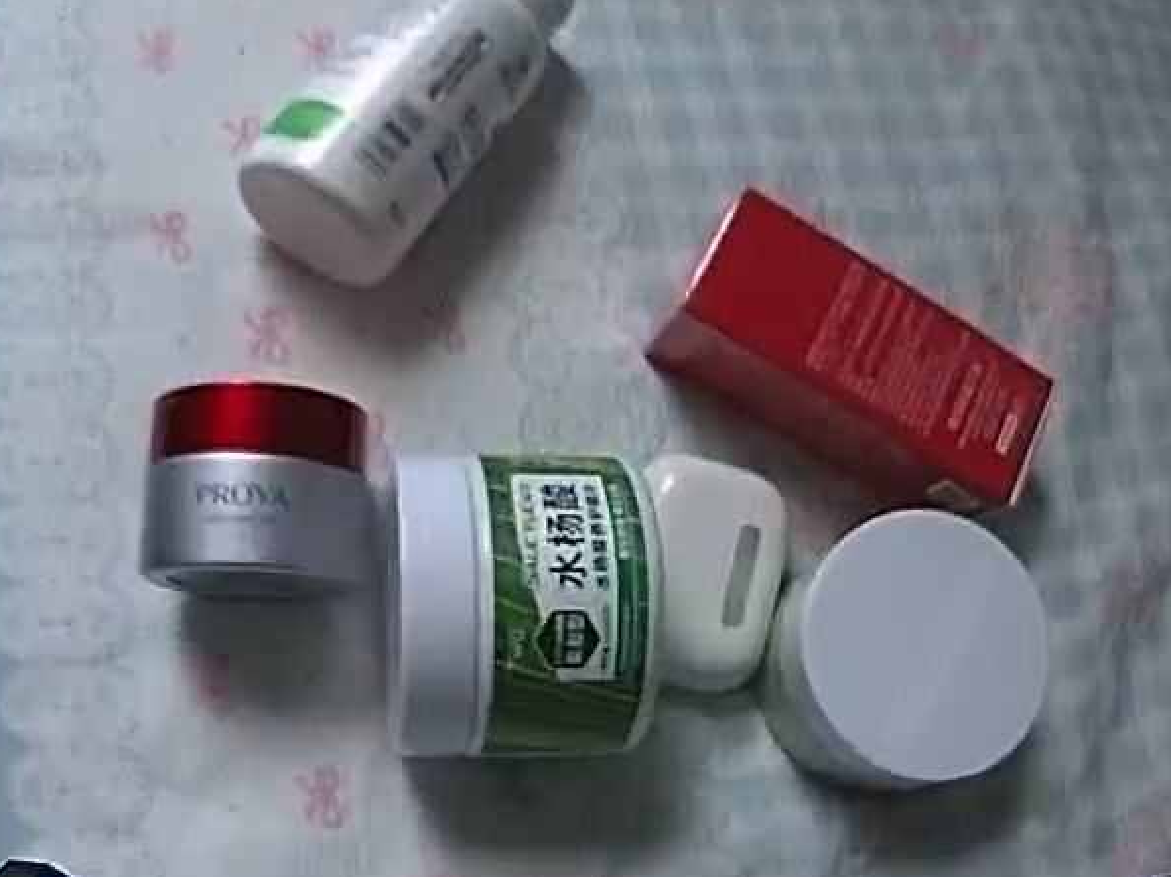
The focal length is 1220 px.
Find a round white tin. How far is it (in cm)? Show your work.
Location: (919, 647)
Edges: (876, 791), (946, 512)
Apparent size = sqrt((946 - 876)^2 + (791 - 512)^2) = 288 px
Physical size: about 7.1 cm
Depth = focal length * physical size / apparent size = 1220 * 7.1 / 288 = 30.1 cm
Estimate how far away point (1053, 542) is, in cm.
33.8
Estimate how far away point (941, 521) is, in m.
0.29
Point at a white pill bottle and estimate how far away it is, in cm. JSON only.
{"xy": [407, 105], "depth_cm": 28.0}
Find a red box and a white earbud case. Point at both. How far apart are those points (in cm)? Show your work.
Red box: at (850, 351), depth: about 29.9 cm
White earbud case: at (718, 568), depth: about 30.1 cm
Gap across the image: about 6.4 cm
Depth gap = 30.1 - 29.9 = 0.2 cm
Straight-line distance = sqrt(gap across the image^2 + depth gap^2) = sqrt(6.4^2 + 0.2^2) = 6.4 cm
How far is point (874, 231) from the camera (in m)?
0.35
